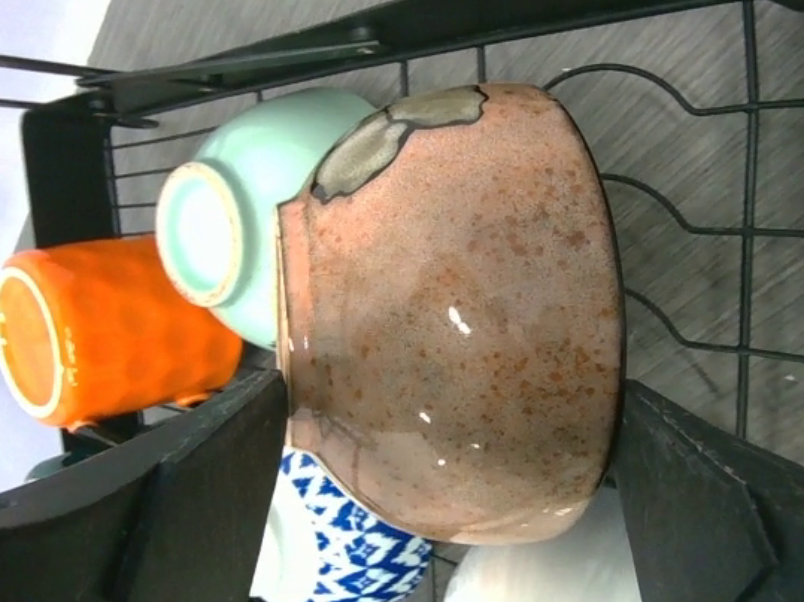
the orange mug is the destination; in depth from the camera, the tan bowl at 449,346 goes farther
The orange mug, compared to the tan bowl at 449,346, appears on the left side in the image.
